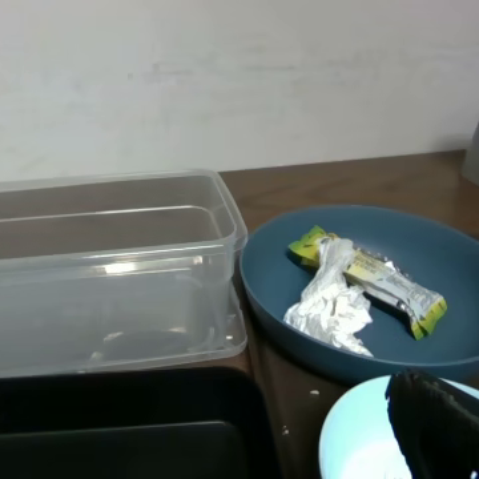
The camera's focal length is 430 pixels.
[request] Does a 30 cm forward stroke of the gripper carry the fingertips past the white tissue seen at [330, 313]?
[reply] yep
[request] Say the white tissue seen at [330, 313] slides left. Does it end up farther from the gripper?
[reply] nope
